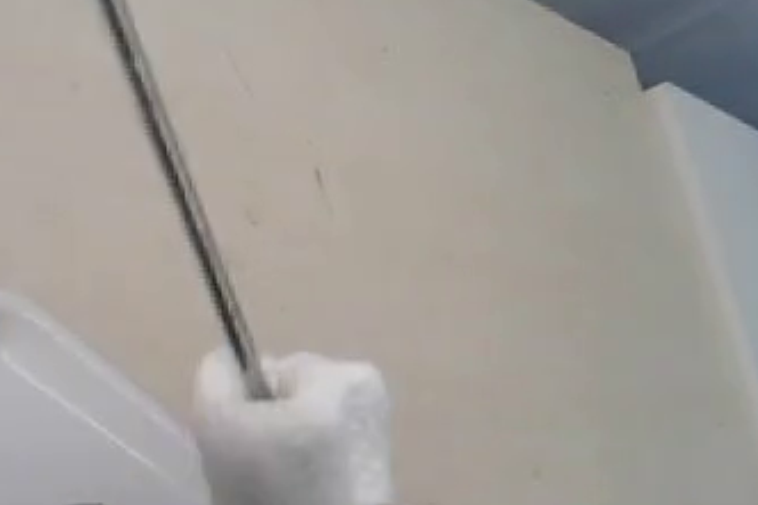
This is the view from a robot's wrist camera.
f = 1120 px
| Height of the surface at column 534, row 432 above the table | 0 centimeters |
